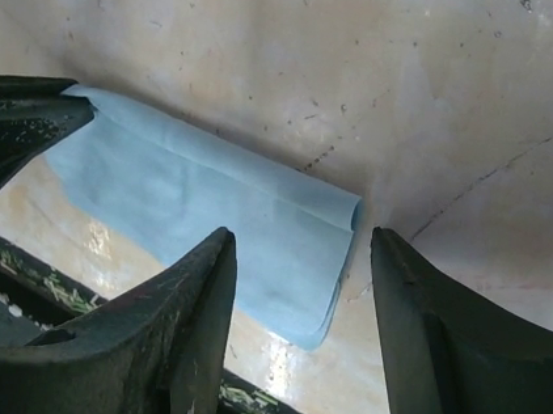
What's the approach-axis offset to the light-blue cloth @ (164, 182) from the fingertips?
Roughly 1.5 in

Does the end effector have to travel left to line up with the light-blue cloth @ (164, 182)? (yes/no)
Yes

